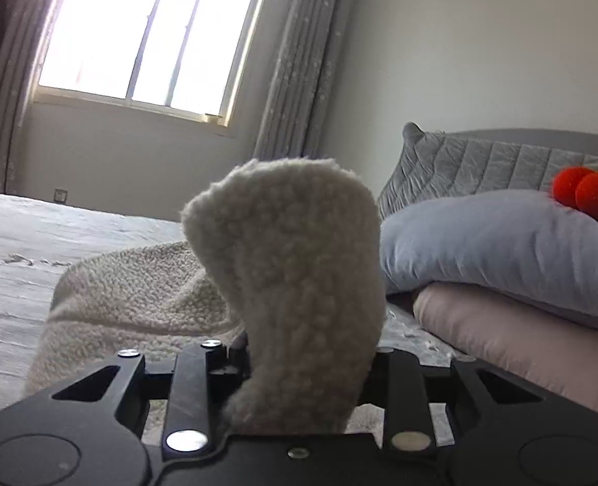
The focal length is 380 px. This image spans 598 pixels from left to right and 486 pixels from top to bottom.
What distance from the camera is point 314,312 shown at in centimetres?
9.1

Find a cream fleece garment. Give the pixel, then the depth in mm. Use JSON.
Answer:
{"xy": [301, 265], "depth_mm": 92}

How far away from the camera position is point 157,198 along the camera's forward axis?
222.3 cm

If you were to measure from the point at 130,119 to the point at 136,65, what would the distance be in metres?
0.391

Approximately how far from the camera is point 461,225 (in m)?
0.750

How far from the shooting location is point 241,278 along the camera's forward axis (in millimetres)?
97

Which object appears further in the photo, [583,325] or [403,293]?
[403,293]

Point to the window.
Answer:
[152, 24]

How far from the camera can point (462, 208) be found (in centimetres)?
84.0

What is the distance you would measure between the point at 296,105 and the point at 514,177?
5.052 ft

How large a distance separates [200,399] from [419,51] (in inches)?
84.69

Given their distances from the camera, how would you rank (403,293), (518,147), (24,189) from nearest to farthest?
1. (403,293)
2. (518,147)
3. (24,189)

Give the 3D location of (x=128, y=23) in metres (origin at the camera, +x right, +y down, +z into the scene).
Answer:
(-1.109, -1.429, 1.992)

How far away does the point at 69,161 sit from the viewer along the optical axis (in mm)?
1932

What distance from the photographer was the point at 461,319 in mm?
709

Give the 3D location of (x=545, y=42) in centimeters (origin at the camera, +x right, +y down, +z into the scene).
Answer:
(100.1, -81.2, 114.3)

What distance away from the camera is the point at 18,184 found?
1.797 m

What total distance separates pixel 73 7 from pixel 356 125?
2.025 metres

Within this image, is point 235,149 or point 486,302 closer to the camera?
point 486,302
